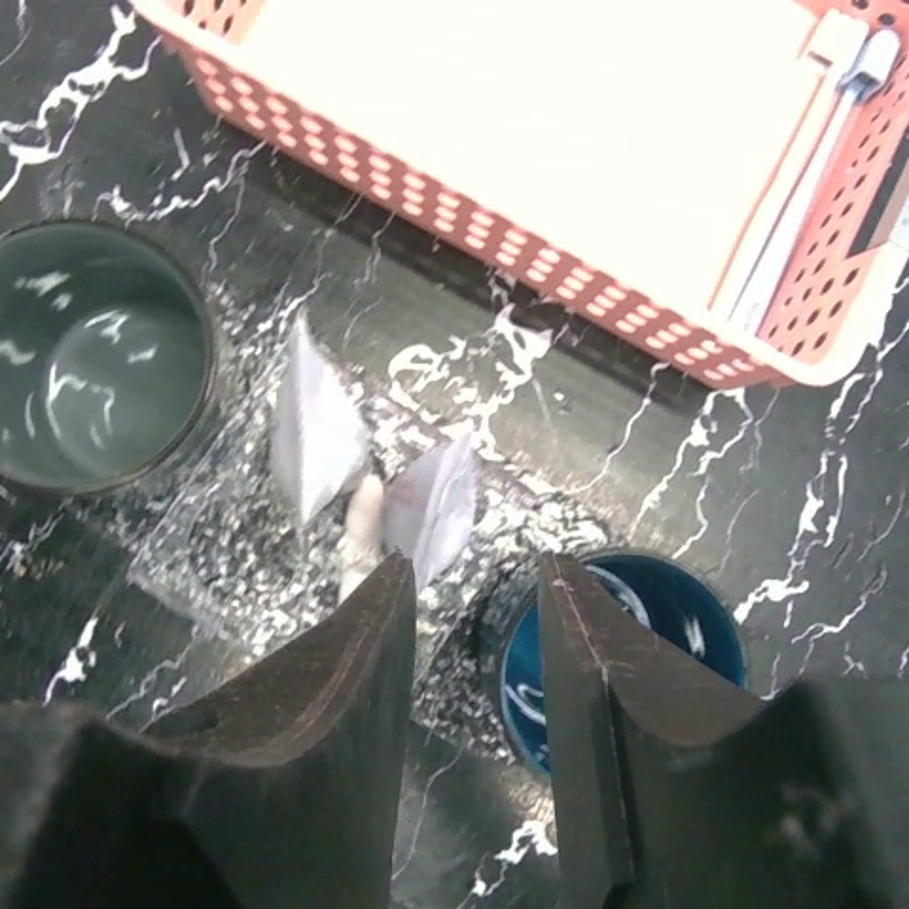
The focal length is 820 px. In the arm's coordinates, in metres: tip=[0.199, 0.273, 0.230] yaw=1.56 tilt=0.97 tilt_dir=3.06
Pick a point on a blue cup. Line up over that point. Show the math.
Blue cup: pixel (673, 606)
Where the gripper would land: (413, 549)
Gap right in the image: about 0.100 m
Gap up in the image: about -0.023 m
Image right, in the arm's axes = (cos(yaw), sin(yaw)) = (cos(1.56), sin(1.56)) = (0.011, 1.000)
Image up, in the arm's axes = (-sin(yaw), cos(yaw)) = (-1.000, 0.011)
Move = gap right * image right + gap up * image up = 0.100 * (0.011, 1.000) + (-0.023) * (-1.000, 0.011) = (0.024, 0.100) m
Goal = tip + move = (0.199, 0.273) + (0.024, 0.100) = (0.223, 0.373) m
Length of the move = sqrt(0.024^2 + 0.100^2) = 0.103 m
Already lined up (within 0.02 m)? 0.103 >= 0.02, so no
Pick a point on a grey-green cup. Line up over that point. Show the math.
Grey-green cup: pixel (59, 349)
Where the gripper would land: (413, 549)
Gap right in the image: about -0.148 m
Gap up in the image: about 0.083 m
Image right, in the arm's axes = (cos(yaw), sin(yaw)) = (cos(1.56), sin(1.56)) = (0.011, 1.000)
Image up, in the arm's axes = (-sin(yaw), cos(yaw)) = (-1.000, 0.011)
Move = gap right * image right + gap up * image up = -0.148 * (0.011, 1.000) + 0.083 * (-1.000, 0.011) = (-0.085, -0.147) m
Goal = tip + move = (0.199, 0.273) + (-0.085, -0.147) = (0.114, 0.126) m
Length of the move = sqrt((-0.085)^2 + (-0.147)^2) = 0.170 m
Already lined up (within 0.02 m)? 0.170 >= 0.02, so no
